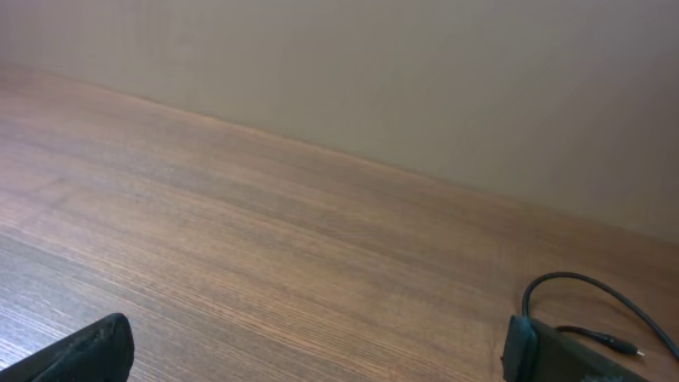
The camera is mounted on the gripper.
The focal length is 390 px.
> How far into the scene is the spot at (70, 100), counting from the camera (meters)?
0.634 meters.
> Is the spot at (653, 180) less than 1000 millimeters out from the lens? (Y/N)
Y.
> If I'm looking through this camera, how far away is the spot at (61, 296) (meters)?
0.294 meters.
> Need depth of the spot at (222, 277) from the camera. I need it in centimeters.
34.6 centimeters.
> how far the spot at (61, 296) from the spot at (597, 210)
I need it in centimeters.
65.3 centimeters.
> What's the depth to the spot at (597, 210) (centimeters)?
57.4 centimeters.
